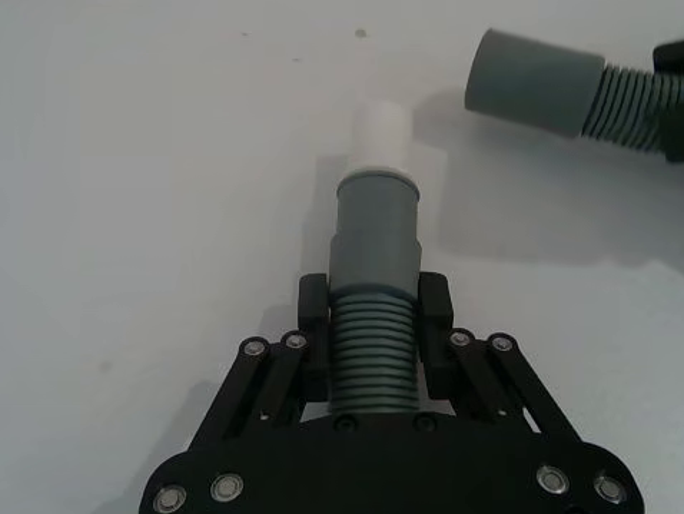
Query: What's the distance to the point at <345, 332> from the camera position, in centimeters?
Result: Depth: 14.3 centimeters.
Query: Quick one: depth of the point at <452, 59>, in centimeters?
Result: That's 18.7 centimeters.
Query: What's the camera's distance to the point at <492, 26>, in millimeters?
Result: It's about 195 millimeters away.
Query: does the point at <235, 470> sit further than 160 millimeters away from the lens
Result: No
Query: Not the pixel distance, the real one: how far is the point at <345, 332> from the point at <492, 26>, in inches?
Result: Just about 4.9 inches.
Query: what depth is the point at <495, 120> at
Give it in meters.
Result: 0.174 meters, roughly.
